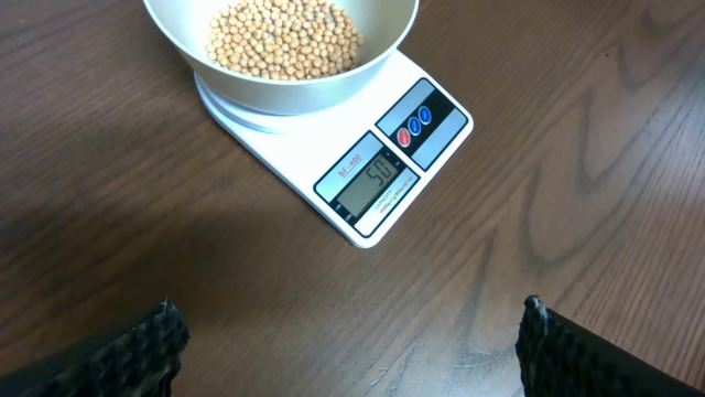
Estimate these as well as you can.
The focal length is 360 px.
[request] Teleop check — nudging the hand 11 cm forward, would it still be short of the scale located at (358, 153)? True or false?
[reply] True
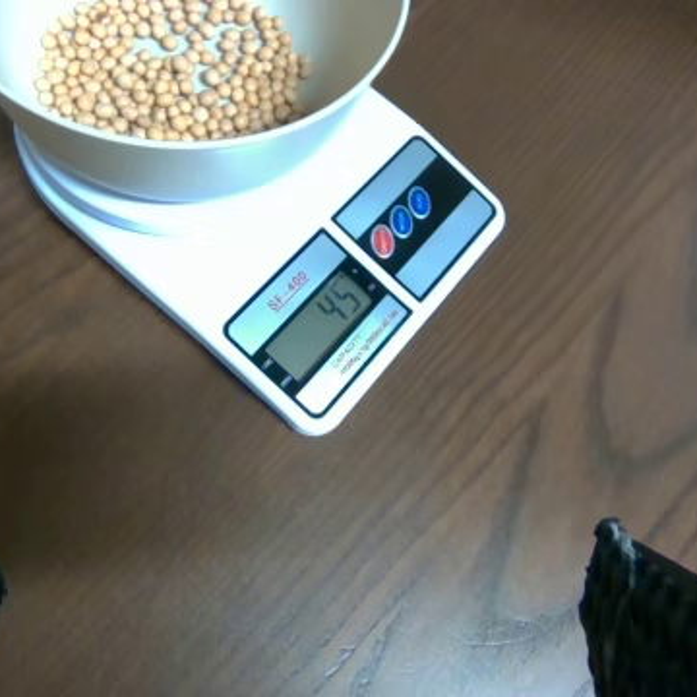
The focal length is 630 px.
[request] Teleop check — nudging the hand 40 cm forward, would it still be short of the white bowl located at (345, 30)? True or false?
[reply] False
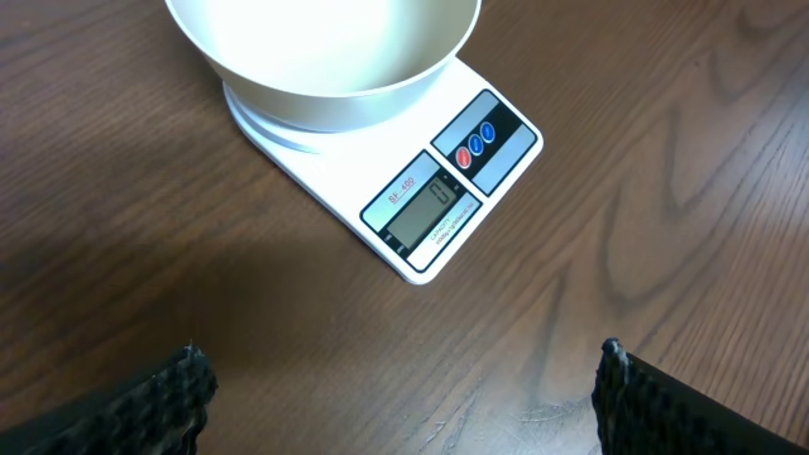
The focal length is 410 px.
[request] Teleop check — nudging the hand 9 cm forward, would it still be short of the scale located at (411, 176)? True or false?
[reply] True
